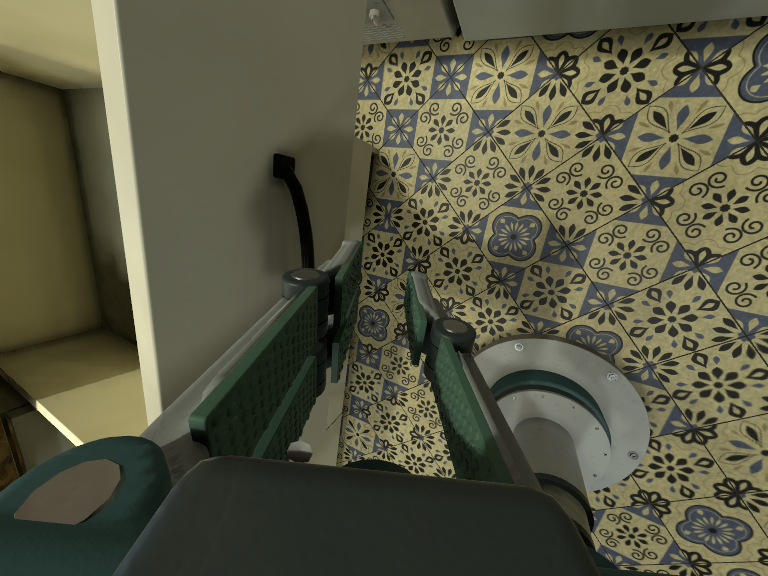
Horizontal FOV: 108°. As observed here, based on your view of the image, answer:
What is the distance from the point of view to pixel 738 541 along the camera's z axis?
31.89 inches

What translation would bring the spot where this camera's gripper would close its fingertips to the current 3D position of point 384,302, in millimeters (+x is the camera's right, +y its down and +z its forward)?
(4, 52, 966)

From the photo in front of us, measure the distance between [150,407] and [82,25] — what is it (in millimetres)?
270

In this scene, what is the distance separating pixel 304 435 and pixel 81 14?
38.9 cm

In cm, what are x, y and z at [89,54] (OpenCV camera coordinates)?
(-26.4, -21.0, 25.1)

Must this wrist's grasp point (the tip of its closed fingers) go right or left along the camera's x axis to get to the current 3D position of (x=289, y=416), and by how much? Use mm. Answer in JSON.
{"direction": "left", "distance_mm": 32}

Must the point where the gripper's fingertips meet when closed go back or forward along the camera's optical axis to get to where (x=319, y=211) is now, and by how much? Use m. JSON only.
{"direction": "forward", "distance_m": 0.071}

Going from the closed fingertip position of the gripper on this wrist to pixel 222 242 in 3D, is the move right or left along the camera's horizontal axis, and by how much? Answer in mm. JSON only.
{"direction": "left", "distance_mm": 98}

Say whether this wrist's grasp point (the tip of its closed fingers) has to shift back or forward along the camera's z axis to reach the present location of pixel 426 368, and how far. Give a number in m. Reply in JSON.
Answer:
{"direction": "back", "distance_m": 0.043}

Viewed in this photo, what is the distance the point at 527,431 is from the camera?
2.571ft

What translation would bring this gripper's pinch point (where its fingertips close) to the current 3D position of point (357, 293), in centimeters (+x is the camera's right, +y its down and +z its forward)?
(-1.7, -0.4, 1.7)

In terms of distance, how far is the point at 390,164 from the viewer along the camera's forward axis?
101.2 cm

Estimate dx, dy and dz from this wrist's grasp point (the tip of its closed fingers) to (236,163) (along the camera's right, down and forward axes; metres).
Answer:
(-0.087, -0.082, -0.008)

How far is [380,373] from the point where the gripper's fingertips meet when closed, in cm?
111.3

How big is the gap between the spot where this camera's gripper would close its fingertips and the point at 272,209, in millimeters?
104

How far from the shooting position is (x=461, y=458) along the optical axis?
87mm

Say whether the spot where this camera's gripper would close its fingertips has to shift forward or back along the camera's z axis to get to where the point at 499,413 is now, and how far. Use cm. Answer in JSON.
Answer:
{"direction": "back", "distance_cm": 8.4}

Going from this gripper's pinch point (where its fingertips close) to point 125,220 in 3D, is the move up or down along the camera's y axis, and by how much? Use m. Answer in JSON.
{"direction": "up", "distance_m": 0.040}

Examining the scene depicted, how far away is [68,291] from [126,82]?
21.05 inches

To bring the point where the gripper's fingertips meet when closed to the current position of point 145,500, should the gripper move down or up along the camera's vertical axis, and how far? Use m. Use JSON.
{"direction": "down", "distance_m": 0.022}
